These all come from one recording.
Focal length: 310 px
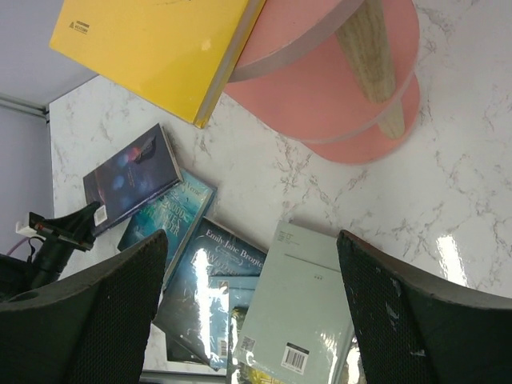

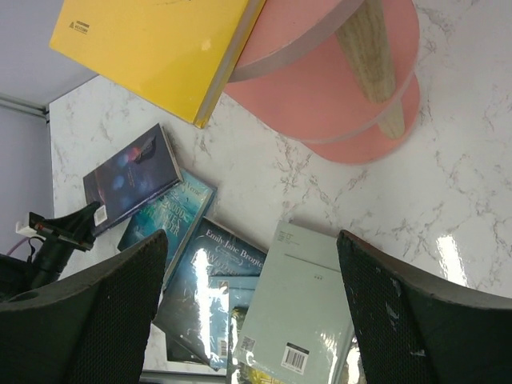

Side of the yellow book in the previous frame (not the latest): left.
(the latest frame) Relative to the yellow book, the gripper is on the right.
